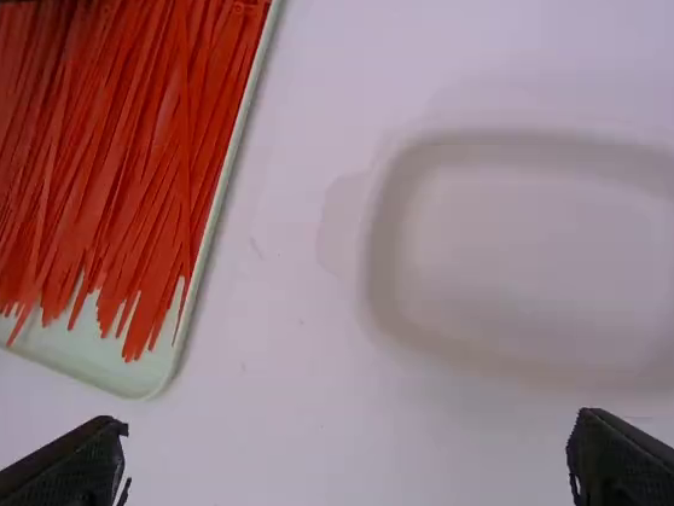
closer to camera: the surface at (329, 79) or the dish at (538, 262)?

The dish at (538, 262) is closest.

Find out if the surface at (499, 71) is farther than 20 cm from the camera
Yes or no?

yes

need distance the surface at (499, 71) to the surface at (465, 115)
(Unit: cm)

I get 3.4 cm.

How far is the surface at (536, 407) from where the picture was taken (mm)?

268 mm, roughly.

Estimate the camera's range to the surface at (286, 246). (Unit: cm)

Its depth is about 32.3 cm.

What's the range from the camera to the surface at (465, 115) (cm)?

The depth is 30.2 cm.

